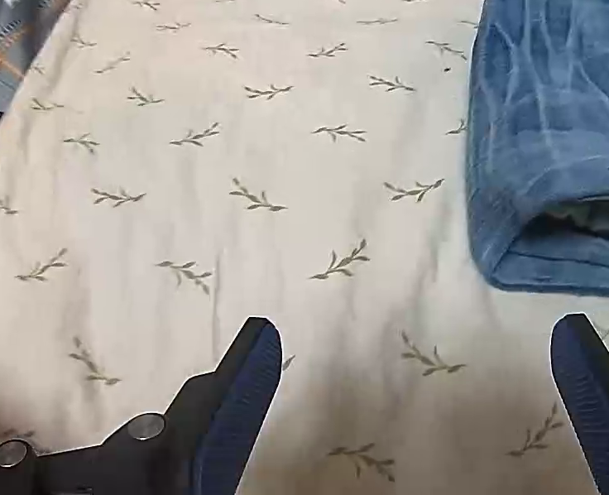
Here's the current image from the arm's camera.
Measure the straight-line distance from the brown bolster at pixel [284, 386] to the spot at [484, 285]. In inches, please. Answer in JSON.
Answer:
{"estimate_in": null}
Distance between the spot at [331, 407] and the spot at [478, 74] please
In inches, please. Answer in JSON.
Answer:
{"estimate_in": 8.4}
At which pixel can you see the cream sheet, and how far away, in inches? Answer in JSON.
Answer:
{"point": [242, 138], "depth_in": 12.7}
